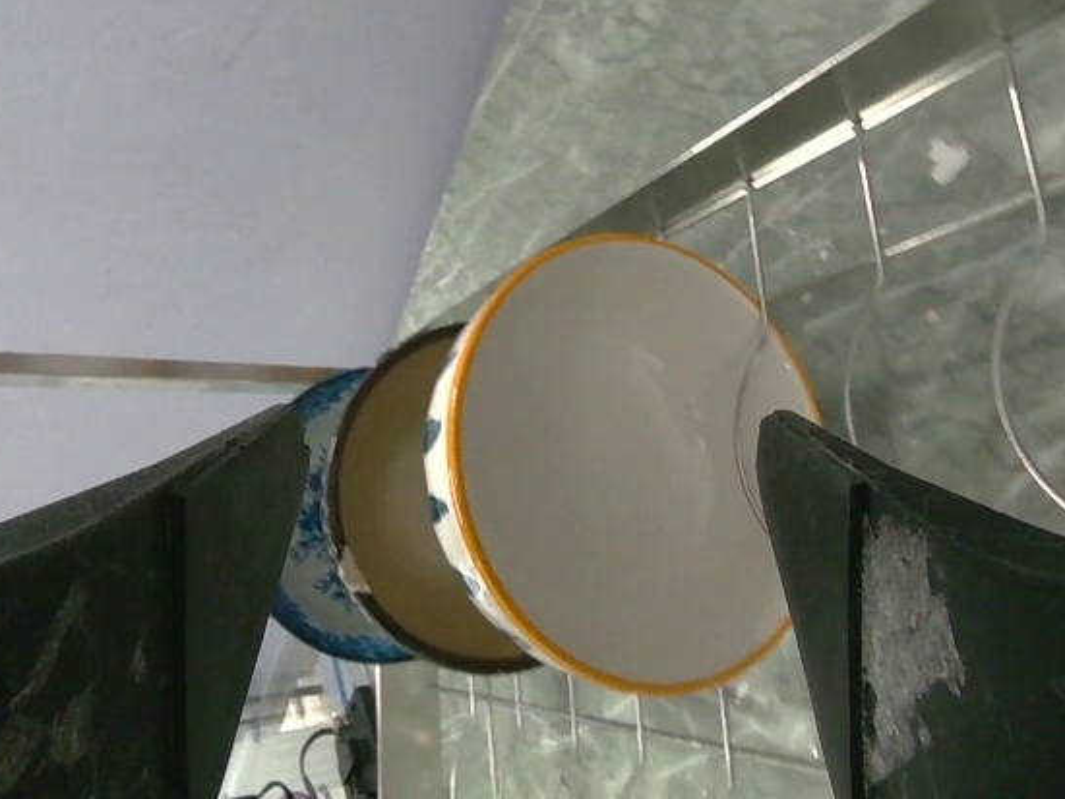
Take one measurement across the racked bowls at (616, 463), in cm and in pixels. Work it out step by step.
Physical size ~ 11.2 cm
Edge pixels: (585, 680), (650, 238)
Size in pixels = sqrt((650 - 585)**2 + (680 - 238)**2) = 447 px
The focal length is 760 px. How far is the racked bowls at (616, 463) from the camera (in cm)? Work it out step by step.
Distance from the camera = focal length * physical size / size in pixels = 760 * 11.2 / 447 = 19.0 cm
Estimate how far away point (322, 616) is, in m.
0.30
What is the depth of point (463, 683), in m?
0.43
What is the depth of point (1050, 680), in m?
0.06
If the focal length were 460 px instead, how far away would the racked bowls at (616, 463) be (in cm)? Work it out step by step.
Distance from the camera = focal length * physical size / size in pixels = 460 * 11.2 / 447 = 11.5 cm
